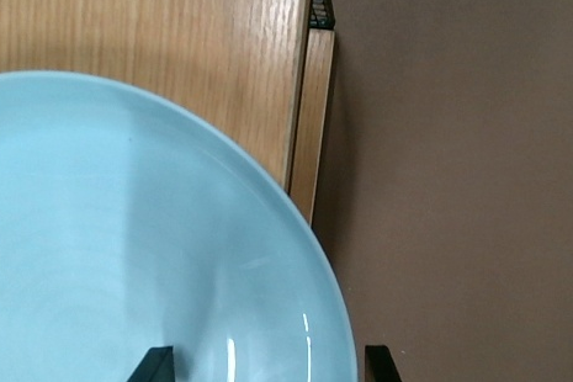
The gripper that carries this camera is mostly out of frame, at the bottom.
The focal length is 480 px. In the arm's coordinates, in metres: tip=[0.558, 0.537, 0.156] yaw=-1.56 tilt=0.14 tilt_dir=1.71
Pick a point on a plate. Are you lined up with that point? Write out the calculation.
Plate: pixel (89, 288)
Where the gripper would land: (268, 365)
Gap right in the picture ≈ -0.053 m
Gap up in the picture ≈ 0.032 m
Picture right, in the arm's axes = (cos(yaw), sin(yaw)) = (cos(-1.56), sin(-1.56)) = (0.011, -1.000)
Picture up, in the arm's axes = (-sin(yaw), cos(yaw)) = (1.000, 0.011)
Move = gap right × picture right + gap up × picture up = -0.053 × (0.011, -1.000) + 0.032 × (1.000, 0.011) = (0.031, 0.053) m
Goal = tip + move = (0.558, 0.537) + (0.031, 0.053) = (0.589, 0.590) m
Length of the move = √(0.031² + 0.053²) = 0.061 m
Lined up (within 0.02 m)? 0.061 ≥ 0.02, so no
